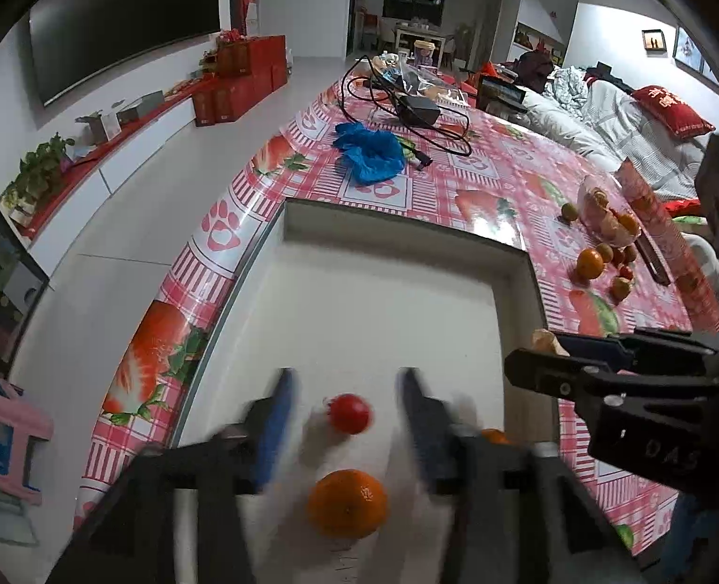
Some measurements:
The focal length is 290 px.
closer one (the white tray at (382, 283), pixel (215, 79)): The white tray at (382, 283).
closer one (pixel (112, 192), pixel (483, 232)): Pixel (483, 232).
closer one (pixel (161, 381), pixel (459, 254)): Pixel (161, 381).
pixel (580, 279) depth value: 0.255 m.
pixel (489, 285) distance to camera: 0.228 m.
